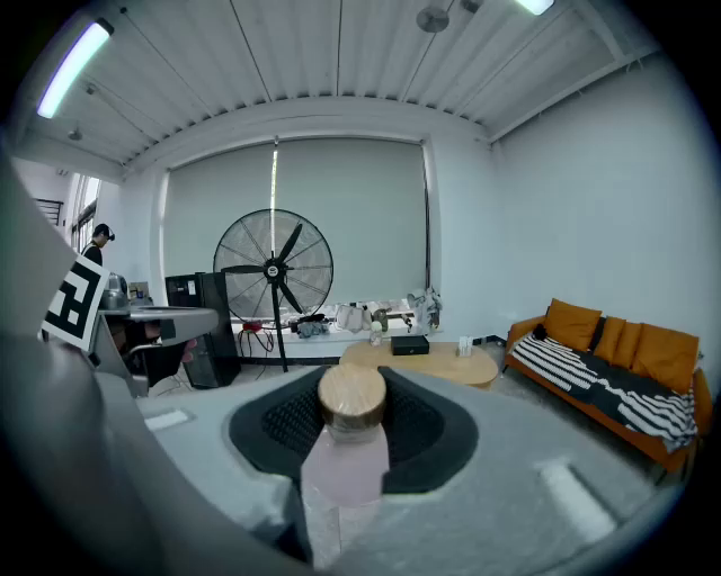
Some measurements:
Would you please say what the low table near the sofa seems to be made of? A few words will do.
Light-coloured wood
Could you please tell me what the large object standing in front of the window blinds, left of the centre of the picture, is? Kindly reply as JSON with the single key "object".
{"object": "pedestal fan"}
Depth to the spot at pixel (434, 385), please. Use m.
about 0.08 metres
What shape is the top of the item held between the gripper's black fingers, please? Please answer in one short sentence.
Its top is round.
Checking: how far is the round wooden lid at (350, 396) from my camera right now? Use m.
about 0.08 metres
